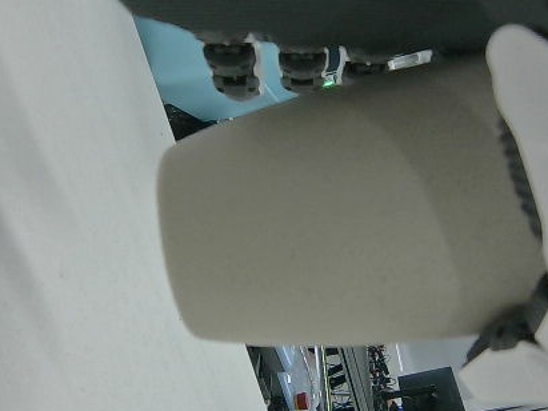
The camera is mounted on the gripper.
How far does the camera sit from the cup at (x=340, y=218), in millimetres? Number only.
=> 117
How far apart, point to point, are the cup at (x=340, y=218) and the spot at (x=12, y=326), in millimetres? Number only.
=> 207
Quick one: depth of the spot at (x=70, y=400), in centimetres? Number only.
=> 30.3
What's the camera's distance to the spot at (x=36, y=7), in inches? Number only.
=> 14.1
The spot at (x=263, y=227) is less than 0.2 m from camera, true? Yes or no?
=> Yes
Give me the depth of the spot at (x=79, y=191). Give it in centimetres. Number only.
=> 35.9
